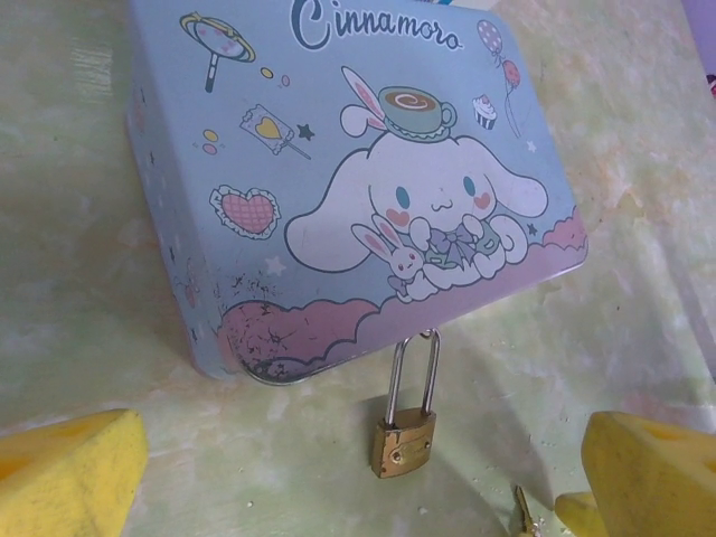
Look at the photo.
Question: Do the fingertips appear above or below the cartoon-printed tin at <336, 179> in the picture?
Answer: below

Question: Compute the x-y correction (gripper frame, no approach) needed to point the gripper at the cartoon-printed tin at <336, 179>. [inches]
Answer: 0 inches left; 1 inch up

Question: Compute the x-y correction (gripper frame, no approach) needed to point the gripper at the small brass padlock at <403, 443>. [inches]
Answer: 1 inch right; 4 inches down

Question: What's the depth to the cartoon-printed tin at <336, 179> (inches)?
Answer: 6 inches

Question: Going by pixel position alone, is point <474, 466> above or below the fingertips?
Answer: below

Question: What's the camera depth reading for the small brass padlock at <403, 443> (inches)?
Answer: 8 inches

